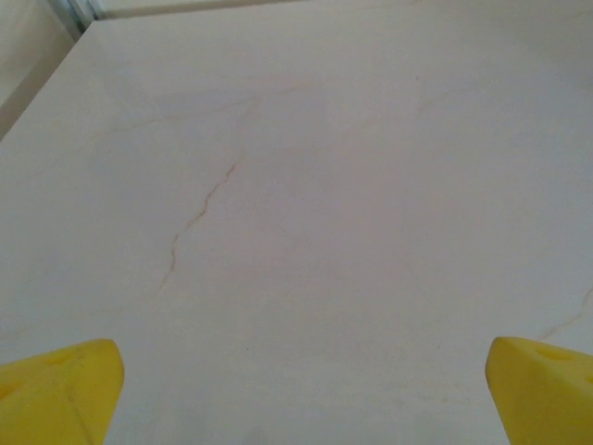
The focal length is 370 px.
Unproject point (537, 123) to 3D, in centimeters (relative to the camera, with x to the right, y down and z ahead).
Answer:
(15.1, -6.1, 22.6)

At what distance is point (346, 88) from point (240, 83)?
0.285 feet

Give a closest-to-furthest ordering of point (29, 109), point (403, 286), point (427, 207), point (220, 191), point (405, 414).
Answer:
point (405, 414) < point (403, 286) < point (427, 207) < point (220, 191) < point (29, 109)

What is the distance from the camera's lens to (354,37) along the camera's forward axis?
31.3 centimetres

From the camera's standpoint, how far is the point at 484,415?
142 millimetres

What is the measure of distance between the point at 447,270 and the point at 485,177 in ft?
0.219

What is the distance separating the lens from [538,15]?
0.295m

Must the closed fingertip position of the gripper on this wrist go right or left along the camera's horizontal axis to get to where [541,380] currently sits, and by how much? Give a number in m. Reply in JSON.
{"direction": "right", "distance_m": 0.048}

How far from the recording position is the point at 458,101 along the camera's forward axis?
24.8 cm

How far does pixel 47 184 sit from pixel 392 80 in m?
0.259

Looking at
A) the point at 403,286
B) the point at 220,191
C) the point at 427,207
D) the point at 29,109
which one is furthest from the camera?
the point at 29,109

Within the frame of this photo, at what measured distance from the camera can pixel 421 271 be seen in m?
0.180

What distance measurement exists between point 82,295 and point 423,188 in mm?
199

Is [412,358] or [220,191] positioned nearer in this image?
[412,358]

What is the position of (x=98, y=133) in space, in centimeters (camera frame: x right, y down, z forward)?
(-15.3, -6.8, 28.0)

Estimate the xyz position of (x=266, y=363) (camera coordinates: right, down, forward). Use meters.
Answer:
(-0.014, 0.064, 0.164)

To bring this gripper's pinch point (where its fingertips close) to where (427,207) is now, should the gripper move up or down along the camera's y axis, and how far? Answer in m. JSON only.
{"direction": "up", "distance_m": 0.043}

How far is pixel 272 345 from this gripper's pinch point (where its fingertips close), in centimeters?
7.9

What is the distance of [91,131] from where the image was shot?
0.283m

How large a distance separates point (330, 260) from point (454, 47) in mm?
213

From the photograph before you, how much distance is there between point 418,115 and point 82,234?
0.229m

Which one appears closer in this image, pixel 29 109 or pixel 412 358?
pixel 412 358

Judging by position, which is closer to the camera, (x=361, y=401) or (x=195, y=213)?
(x=361, y=401)

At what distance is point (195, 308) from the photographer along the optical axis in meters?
0.185

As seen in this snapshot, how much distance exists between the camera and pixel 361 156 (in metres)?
0.230

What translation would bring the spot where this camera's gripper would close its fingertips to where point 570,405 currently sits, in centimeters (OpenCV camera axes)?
(4.9, -0.1, -2.7)

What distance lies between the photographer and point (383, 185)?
0.214 meters
